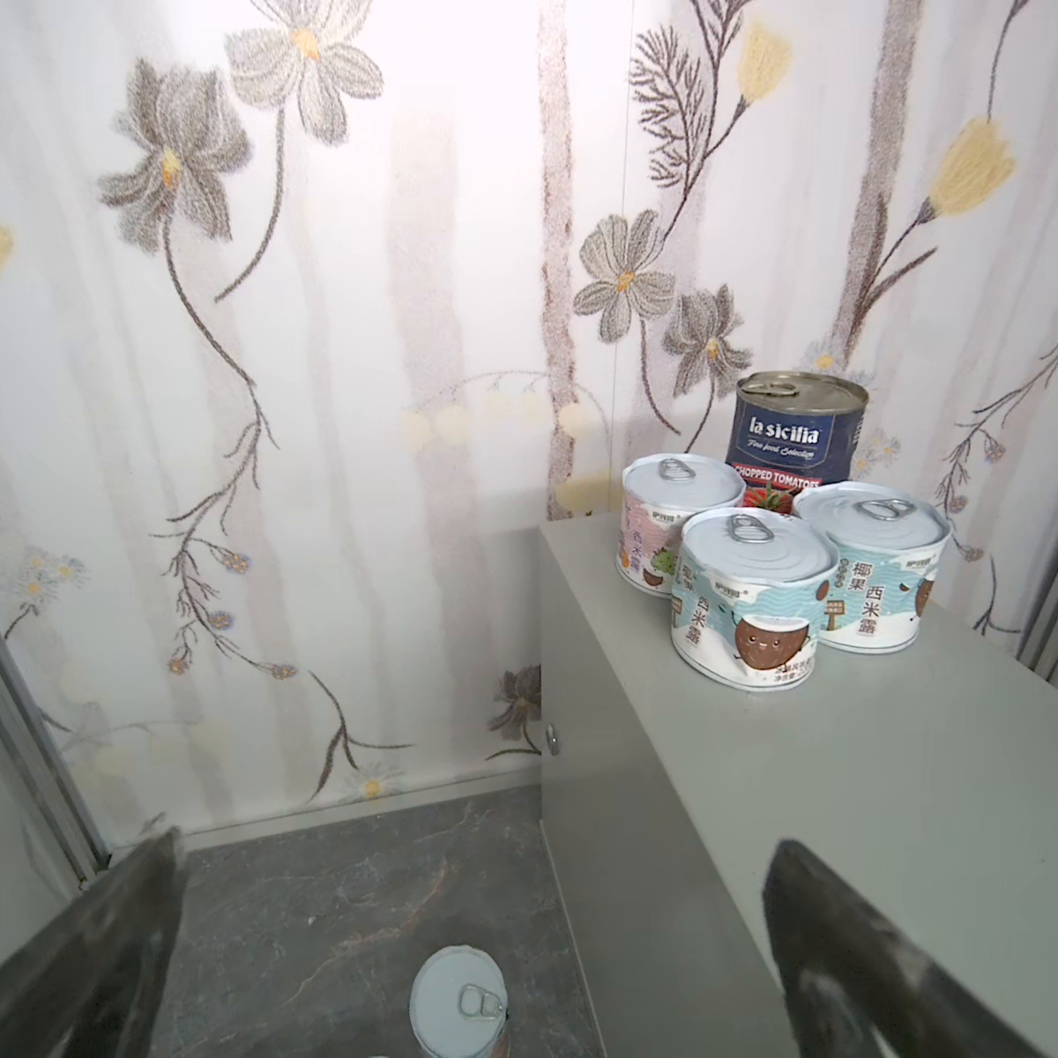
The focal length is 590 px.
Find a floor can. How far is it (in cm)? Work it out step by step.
Pixel: (458, 1003)
Edges: (408, 1001), (508, 1001)
Apparent size = 508 − 408 = 100 px
Real size ≈ 7.6 cm
Distance = focal length × real size ÷ apparent size = 590 × 7.6 ÷ 100 = 44.8 cm
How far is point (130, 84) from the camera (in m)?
0.399
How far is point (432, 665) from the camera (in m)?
0.653
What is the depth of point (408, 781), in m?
0.709
